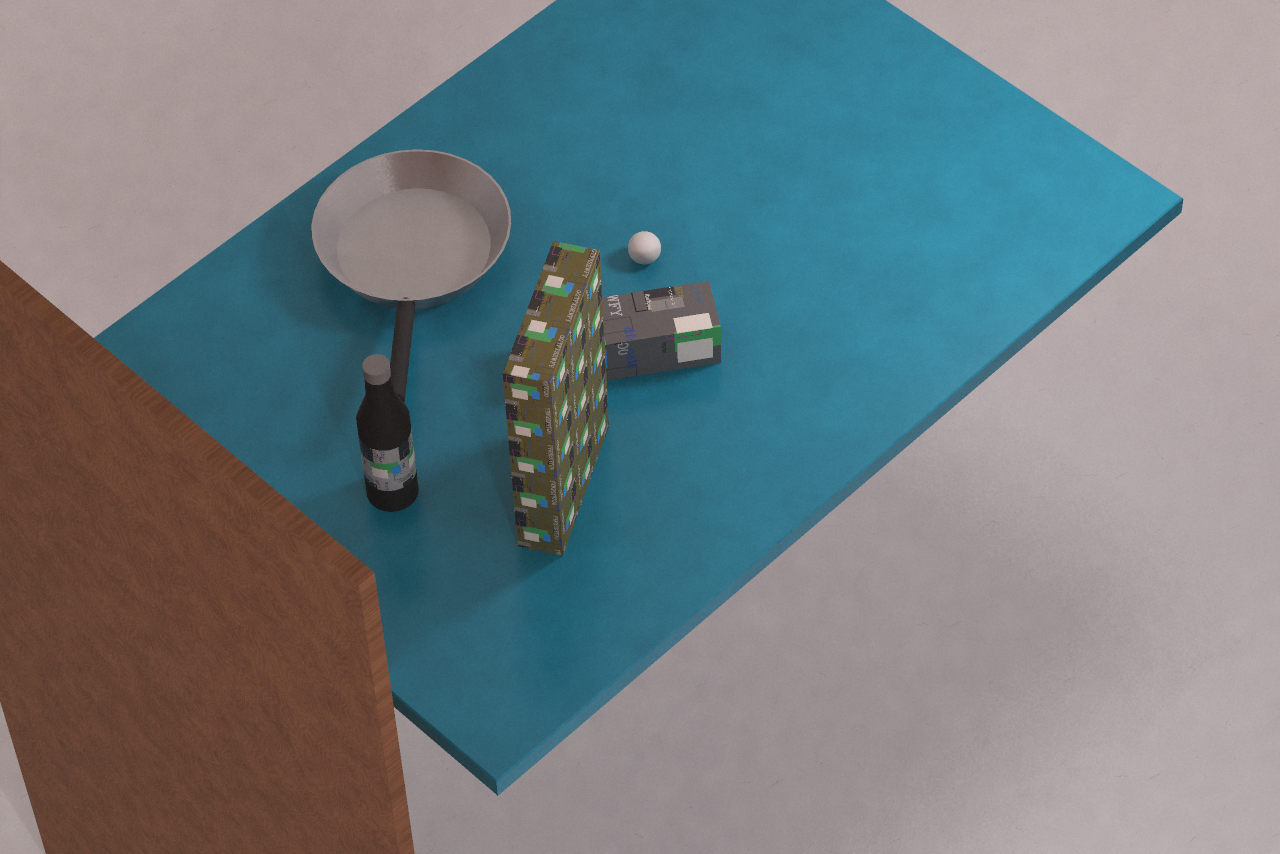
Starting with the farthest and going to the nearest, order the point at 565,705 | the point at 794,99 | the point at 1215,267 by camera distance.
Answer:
1. the point at 1215,267
2. the point at 794,99
3. the point at 565,705

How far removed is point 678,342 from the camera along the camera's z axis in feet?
13.65

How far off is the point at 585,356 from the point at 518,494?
0.17 metres

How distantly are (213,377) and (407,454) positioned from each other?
1.050ft

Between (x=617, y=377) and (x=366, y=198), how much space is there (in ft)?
1.37

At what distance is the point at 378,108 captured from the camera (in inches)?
225.69

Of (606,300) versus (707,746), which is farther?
(707,746)

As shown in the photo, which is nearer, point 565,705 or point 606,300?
point 565,705

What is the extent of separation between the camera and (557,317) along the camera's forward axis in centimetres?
384.4

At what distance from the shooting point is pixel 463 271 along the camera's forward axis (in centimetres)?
429.5

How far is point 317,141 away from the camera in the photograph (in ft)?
18.68

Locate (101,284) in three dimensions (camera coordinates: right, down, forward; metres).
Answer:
(-0.831, -0.220, 5.520)

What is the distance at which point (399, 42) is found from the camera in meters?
5.82

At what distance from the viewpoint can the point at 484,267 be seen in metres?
4.29

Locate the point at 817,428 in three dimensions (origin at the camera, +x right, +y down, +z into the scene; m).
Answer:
(0.206, 0.002, 4.141)

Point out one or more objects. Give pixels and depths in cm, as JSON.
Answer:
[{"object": "pan", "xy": [411, 235], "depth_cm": 433.2}, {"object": "bottle", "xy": [386, 440], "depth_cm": 397.7}]

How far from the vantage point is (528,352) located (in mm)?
3815

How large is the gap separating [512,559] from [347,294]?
0.44 metres
